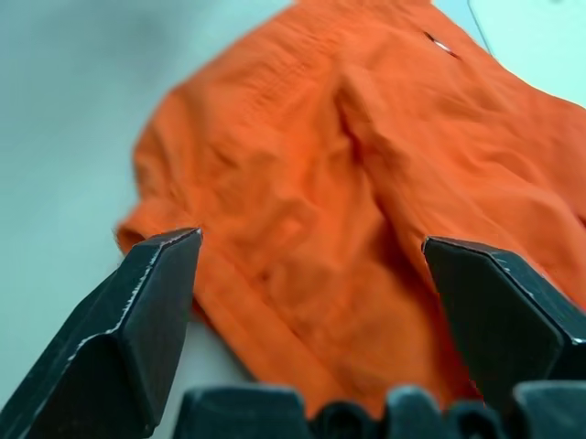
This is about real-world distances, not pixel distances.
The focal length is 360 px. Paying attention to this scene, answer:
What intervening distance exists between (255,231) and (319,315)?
0.140ft

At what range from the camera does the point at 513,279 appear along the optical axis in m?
0.066

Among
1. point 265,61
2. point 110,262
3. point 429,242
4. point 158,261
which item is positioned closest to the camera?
point 158,261

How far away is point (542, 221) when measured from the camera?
0.179m

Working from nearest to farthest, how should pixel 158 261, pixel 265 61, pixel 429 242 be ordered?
1. pixel 158 261
2. pixel 429 242
3. pixel 265 61

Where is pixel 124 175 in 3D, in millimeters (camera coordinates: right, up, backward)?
(-74, 19, -165)

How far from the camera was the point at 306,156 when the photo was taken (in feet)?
0.626

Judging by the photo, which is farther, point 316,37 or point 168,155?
point 316,37

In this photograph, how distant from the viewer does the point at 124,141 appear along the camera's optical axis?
0.173 metres

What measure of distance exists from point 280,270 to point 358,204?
0.055 metres

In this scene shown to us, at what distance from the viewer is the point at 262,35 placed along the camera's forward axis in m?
0.214

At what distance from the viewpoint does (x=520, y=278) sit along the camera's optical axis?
67 millimetres

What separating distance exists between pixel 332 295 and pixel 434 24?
0.253 metres

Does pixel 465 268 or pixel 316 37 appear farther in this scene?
pixel 316 37

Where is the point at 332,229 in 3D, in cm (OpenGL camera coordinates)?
(2.1, -0.5, -16.2)

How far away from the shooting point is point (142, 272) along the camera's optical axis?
68 mm

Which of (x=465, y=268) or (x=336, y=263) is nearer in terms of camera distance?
(x=465, y=268)

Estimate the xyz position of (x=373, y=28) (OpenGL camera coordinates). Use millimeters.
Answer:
(62, 134, -254)

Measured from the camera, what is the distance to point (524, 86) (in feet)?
0.892

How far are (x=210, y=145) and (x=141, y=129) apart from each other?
0.041 m

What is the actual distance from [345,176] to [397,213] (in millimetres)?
34

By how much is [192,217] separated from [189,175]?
0.072ft

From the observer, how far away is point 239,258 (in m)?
0.144
